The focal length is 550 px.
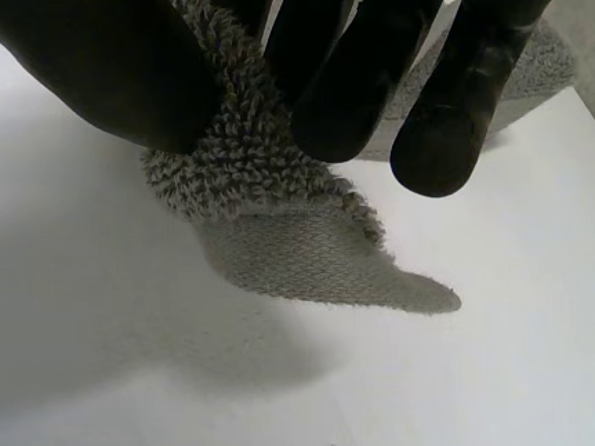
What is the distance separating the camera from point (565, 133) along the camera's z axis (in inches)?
19.83

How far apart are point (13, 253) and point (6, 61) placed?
0.06m

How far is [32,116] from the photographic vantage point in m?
0.15

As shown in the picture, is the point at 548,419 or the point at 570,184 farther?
the point at 570,184

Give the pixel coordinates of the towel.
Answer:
(265, 194)

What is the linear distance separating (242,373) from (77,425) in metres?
0.05

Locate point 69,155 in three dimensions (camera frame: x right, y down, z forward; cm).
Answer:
(-6.6, -2.0, 15.2)

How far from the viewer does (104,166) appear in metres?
0.16

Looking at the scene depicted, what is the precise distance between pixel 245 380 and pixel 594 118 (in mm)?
585

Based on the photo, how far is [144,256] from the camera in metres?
0.16

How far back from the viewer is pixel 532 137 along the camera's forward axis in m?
0.43

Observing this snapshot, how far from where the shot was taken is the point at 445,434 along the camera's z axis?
0.21 metres

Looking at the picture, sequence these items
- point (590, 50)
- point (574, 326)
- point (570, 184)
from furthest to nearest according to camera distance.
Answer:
point (590, 50), point (570, 184), point (574, 326)

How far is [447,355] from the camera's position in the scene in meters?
0.23

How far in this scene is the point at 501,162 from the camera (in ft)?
1.20

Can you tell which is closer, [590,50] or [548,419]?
[548,419]

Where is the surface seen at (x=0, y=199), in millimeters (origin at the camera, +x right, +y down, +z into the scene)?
(-77, -6, 135)

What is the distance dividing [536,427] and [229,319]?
16.6 centimetres
